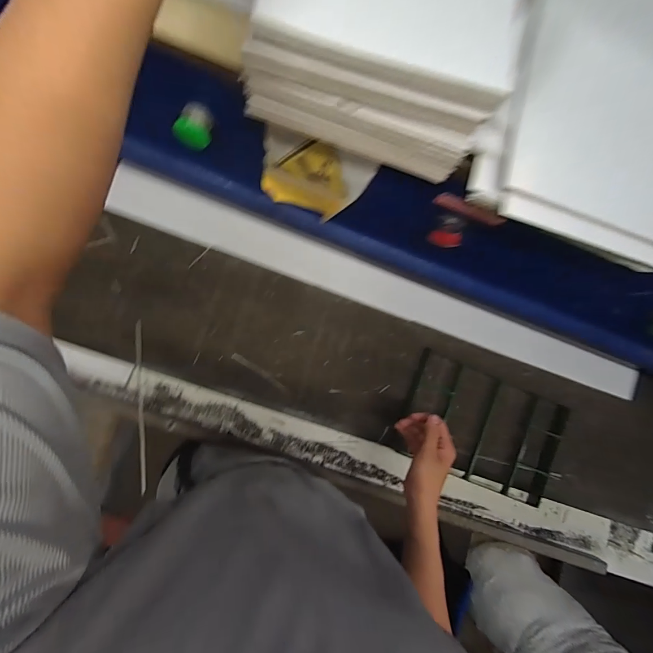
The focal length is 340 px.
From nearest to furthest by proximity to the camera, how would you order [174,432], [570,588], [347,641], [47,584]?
[47,584] → [347,641] → [174,432] → [570,588]

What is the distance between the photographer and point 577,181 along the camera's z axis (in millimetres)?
466

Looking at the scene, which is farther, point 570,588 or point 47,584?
point 570,588

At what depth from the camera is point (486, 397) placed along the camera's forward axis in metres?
0.667

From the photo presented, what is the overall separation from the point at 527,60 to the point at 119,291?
632mm

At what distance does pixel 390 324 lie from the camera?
0.670m

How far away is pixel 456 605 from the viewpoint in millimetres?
1391

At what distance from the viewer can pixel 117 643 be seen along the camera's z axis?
0.139m

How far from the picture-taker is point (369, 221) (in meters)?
0.496

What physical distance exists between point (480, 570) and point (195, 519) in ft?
5.546

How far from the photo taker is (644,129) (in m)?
0.404

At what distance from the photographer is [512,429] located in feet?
2.269

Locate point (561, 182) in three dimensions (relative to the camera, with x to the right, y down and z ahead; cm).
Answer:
(29.7, -18.2, 48.1)

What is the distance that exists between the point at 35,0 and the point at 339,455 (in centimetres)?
66.1

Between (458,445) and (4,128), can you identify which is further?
(458,445)

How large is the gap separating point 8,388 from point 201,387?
47.5 cm

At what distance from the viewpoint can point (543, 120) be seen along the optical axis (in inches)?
19.21

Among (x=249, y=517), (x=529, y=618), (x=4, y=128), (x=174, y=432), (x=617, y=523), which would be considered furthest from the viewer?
(x=529, y=618)

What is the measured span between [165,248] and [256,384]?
0.297m

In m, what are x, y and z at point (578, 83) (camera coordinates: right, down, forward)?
(0.292, -0.284, 0.451)

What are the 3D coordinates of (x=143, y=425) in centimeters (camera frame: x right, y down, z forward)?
(-32.5, 17.6, 56.7)

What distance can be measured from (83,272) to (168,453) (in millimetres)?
345

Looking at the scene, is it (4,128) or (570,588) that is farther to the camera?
(570,588)
